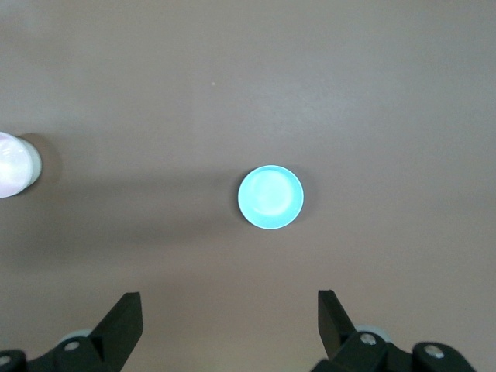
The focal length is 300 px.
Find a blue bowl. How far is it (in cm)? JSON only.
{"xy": [271, 191], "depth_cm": 59.1}
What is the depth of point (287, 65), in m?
0.555
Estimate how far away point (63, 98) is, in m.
0.567
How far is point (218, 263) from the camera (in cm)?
62.2
